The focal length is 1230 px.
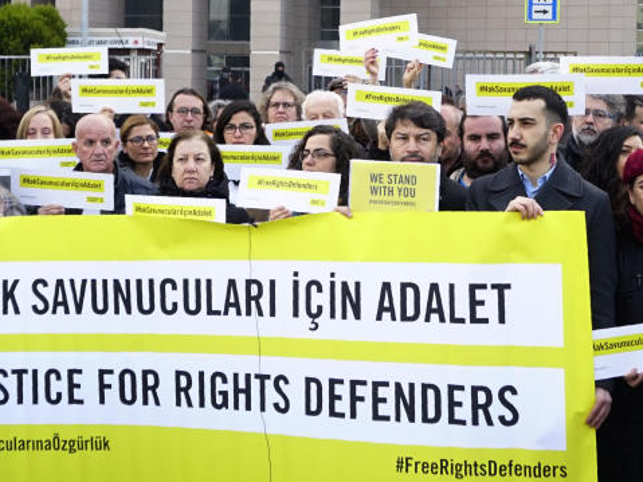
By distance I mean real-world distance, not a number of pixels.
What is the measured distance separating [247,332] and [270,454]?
539 mm

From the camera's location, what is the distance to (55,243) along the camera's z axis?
18.5 feet

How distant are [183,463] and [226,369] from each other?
19.0 inches

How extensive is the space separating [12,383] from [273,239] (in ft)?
4.62

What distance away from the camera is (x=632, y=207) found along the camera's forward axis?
5.19m

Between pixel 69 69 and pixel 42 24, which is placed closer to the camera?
pixel 69 69

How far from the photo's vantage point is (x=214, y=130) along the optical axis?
8.53 meters

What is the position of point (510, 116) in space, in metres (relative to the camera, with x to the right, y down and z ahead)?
(0.83, -0.55, 5.50)

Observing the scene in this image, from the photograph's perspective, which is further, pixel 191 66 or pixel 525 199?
pixel 191 66

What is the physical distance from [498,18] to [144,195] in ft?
117

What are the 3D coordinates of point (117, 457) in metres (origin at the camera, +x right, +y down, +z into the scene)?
(-0.93, 0.98, 5.60)

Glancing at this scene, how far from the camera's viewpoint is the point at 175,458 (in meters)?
5.56

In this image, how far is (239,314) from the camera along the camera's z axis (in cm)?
544

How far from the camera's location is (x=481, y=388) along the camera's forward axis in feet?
17.0

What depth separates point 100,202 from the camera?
20.7ft

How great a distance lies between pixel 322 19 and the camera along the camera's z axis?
41.6 meters

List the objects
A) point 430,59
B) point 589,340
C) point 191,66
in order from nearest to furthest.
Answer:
point 589,340 → point 430,59 → point 191,66

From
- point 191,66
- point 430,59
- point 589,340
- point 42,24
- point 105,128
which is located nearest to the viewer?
point 589,340

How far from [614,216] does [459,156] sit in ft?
9.42

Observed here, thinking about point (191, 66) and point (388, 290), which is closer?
point (388, 290)

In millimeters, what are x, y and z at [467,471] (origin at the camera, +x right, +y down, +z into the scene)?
(597, 947, 5197)

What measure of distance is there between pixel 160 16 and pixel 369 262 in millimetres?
36302

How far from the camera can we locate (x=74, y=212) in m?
6.67
